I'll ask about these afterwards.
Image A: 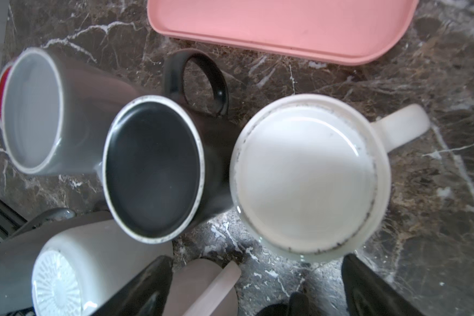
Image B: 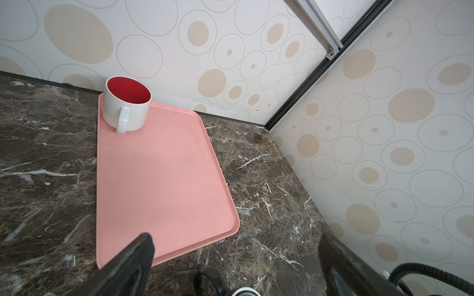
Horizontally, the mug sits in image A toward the right.
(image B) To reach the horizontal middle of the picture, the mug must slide right.
